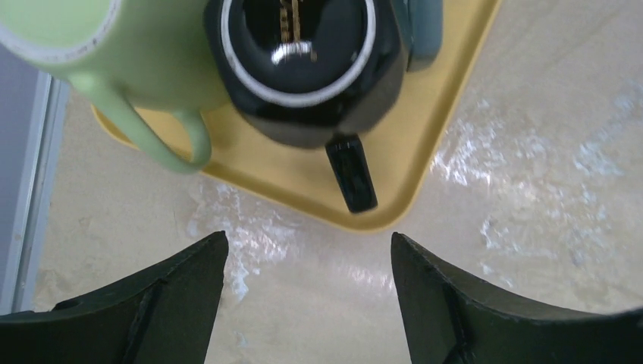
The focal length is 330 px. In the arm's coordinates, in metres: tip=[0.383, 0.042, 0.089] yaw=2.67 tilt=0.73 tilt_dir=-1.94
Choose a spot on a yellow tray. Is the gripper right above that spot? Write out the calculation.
Yellow tray: pixel (284, 174)
Where the gripper would land: (323, 208)
Offset right in the image ~ -0.026 m
Offset up in the image ~ 0.024 m
Image right, in the arm's axes = (cos(yaw), sin(yaw)) = (cos(2.67), sin(2.67)) = (-0.891, 0.454)
Image up, in the arm's axes = (-sin(yaw), cos(yaw)) = (-0.454, -0.891)
Move = offset right * image right + offset up * image up = -0.026 * (-0.891, 0.454) + 0.024 * (-0.454, -0.891) = (0.012, -0.033) m
Goal = tip + move = (0.383, 0.042) + (0.012, -0.033) = (0.395, 0.009) m
Distance to move = sqrt(0.012**2 + (-0.033)**2) = 0.035 m
Lined up (within 0.02 m)? 0.035 >= 0.02, so no
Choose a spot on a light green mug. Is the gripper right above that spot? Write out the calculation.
Light green mug: pixel (123, 47)
Where the gripper would land: (323, 208)
Offset right in the image ~ -0.065 m
Offset up in the image ~ 0.078 m
Image right, in the arm's axes = (cos(yaw), sin(yaw)) = (cos(2.67), sin(2.67)) = (-0.891, 0.454)
Image up, in the arm's axes = (-sin(yaw), cos(yaw)) = (-0.454, -0.891)
Move = offset right * image right + offset up * image up = -0.065 * (-0.891, 0.454) + 0.078 * (-0.454, -0.891) = (0.023, -0.099) m
Goal = tip + move = (0.383, 0.042) + (0.023, -0.099) = (0.406, -0.057) m
Distance to move = sqrt(0.023**2 + (-0.099)**2) = 0.102 m
Lined up (within 0.02 m)? 0.102 >= 0.02, so no
